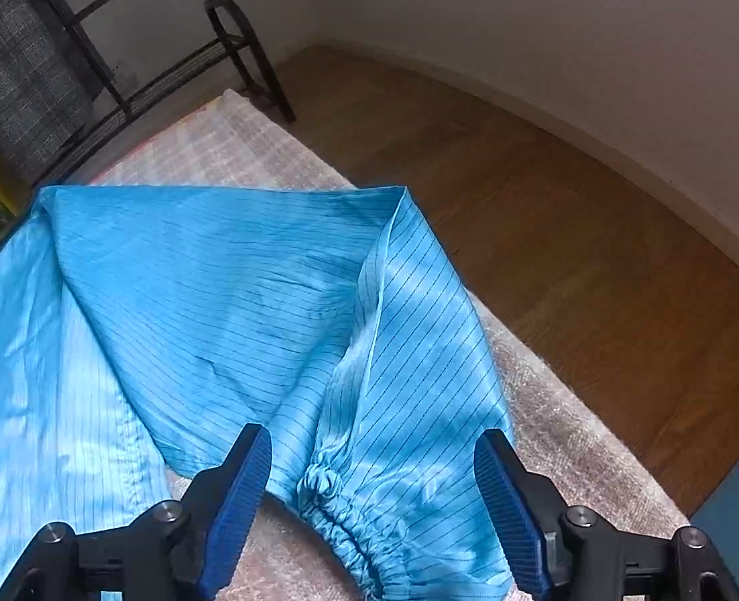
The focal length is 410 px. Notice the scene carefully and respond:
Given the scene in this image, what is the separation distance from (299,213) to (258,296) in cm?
6.8

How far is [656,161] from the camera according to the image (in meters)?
0.561

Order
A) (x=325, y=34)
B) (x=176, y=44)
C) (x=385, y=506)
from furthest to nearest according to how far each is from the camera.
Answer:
(x=325, y=34), (x=176, y=44), (x=385, y=506)

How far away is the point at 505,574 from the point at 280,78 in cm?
142.2

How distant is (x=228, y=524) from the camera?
0.071 metres

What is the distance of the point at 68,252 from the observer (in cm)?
26.8

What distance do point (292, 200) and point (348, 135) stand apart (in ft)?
2.309

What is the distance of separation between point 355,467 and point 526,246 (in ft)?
1.837

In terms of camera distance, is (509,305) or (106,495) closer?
(106,495)

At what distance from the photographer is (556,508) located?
2.71 inches

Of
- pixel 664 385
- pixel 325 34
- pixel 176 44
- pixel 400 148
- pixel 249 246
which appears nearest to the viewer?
pixel 249 246

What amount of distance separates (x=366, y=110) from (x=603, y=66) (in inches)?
23.10

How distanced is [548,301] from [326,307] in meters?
0.441

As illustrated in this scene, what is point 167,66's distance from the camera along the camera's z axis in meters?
1.070

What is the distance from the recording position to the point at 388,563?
12.2 cm

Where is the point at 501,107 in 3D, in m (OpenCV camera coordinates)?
(0.295, -0.435, 0.822)

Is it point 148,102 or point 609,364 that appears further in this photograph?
point 148,102

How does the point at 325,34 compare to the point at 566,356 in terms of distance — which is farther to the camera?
the point at 325,34

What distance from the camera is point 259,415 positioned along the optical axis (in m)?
0.190

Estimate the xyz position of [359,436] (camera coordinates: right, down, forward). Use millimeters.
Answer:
(-4, 48, 140)

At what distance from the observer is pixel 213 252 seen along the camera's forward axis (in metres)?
0.266

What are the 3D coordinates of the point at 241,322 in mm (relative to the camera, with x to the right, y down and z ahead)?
(-72, 12, 225)

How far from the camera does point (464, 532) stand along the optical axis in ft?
0.405
